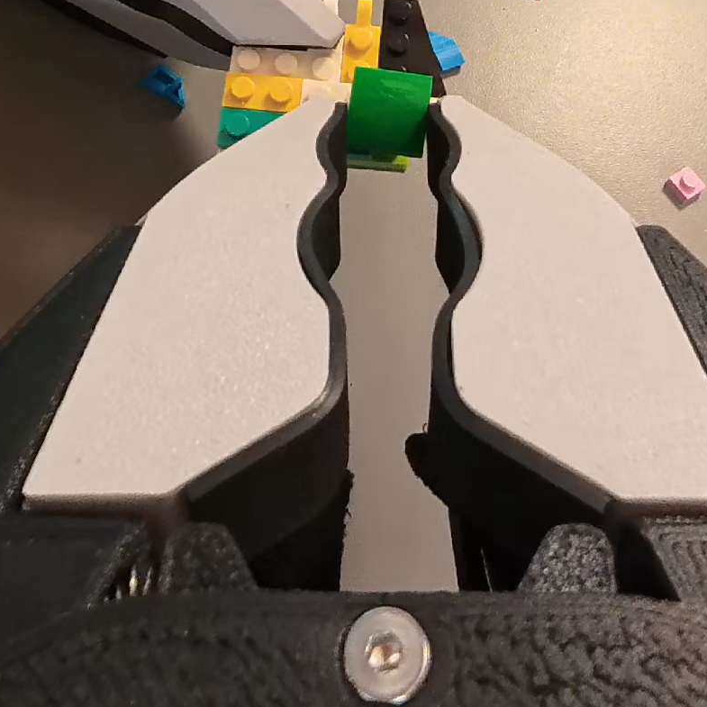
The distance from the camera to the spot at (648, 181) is 8.0 in.
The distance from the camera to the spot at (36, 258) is 7.4 in.
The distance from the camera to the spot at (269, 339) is 3.2 in.
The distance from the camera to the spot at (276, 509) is 3.1 in.
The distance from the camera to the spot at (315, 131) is 4.2 in.
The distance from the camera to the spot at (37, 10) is 8.0 in.
